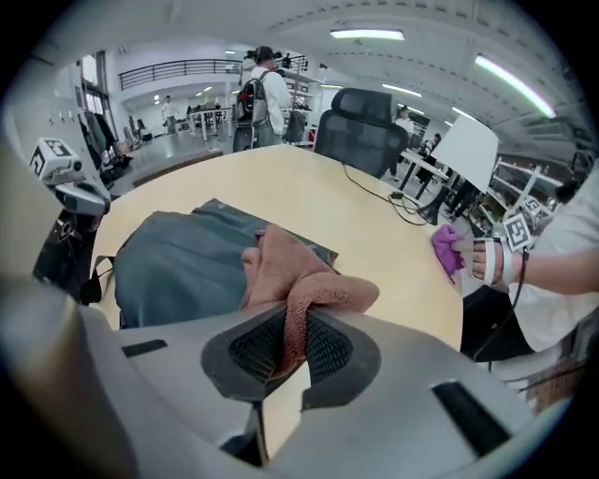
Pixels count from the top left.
**What distance separates pixel (241, 214) from the camera?
A) 47.3 cm
B) 133.0 cm
C) 28.2 cm
D) 79.3 cm**
C

**What distance separates pixel (258, 167) from the camera?
A) 183.0 cm
B) 94.5 cm
C) 48.8 cm**
C

**What distance separates pixel (323, 123) from the camera?
A) 67.7 cm
B) 130.0 cm**
A

**What distance separates pixel (406, 154) from the camera?
A) 250.9 cm
B) 161.0 cm**
B

**What distance separates pixel (246, 320) from the camera?
A) 1.8 cm
B) 3.5 cm
C) 7.1 cm**
C

**What distance separates pixel (238, 138) from the camera?
A) 77.9 cm
B) 120.6 cm**
B

**Would pixel (321, 192) be more than 20 cm from the camera in this shot?
A) No
B) Yes**
B

